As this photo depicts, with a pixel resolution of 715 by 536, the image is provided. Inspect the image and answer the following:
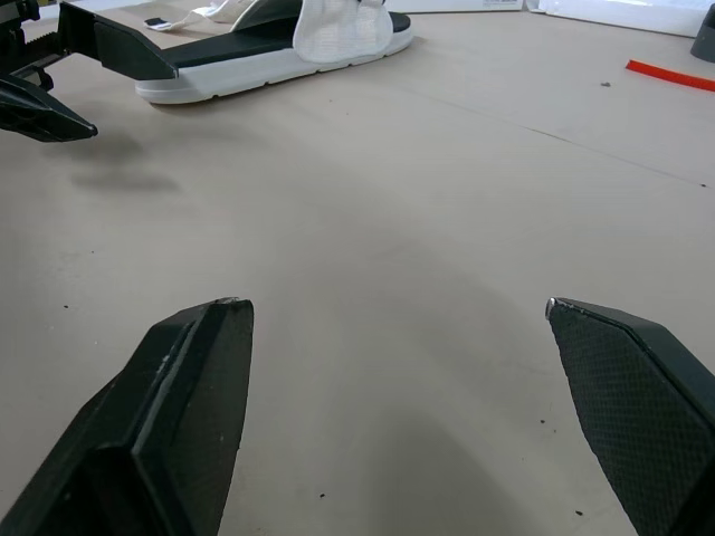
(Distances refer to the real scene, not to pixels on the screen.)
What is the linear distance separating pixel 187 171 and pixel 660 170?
10.83 inches

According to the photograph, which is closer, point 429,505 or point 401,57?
point 429,505

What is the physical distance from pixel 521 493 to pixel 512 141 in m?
0.22

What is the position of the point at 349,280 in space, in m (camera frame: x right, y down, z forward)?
(-0.004, 0.005, 0.179)

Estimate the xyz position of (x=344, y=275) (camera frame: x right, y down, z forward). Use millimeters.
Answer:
(-5, 3, 182)

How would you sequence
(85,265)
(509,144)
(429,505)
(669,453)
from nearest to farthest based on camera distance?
(669,453), (429,505), (85,265), (509,144)

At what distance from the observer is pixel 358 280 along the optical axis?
0.18m

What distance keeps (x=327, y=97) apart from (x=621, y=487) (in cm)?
32.4

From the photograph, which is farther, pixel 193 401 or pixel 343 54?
pixel 343 54

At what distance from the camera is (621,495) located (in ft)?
0.24

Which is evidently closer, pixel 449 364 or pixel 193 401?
pixel 193 401

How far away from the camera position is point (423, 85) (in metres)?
0.36

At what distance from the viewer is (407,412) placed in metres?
0.13

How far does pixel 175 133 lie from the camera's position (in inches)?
11.55

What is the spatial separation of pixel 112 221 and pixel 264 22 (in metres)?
0.26

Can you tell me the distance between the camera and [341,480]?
0.12m

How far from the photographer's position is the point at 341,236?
0.20 meters

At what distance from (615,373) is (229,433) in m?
0.07

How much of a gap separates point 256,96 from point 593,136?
0.25 meters

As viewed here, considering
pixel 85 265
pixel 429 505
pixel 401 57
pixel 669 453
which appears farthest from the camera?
pixel 401 57

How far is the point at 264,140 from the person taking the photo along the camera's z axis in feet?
0.93

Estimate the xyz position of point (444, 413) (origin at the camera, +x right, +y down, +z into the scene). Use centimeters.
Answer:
(2.6, 4.4, 13.0)

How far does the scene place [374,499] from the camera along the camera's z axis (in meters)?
0.11
